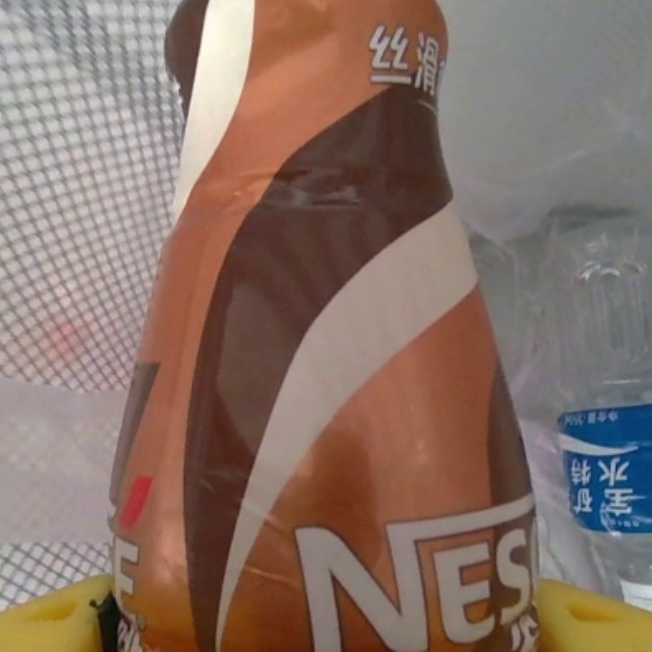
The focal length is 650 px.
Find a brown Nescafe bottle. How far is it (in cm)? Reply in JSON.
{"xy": [336, 427], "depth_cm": 6.4}
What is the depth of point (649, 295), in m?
0.244
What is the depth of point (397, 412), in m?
0.065
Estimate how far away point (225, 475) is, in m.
0.064
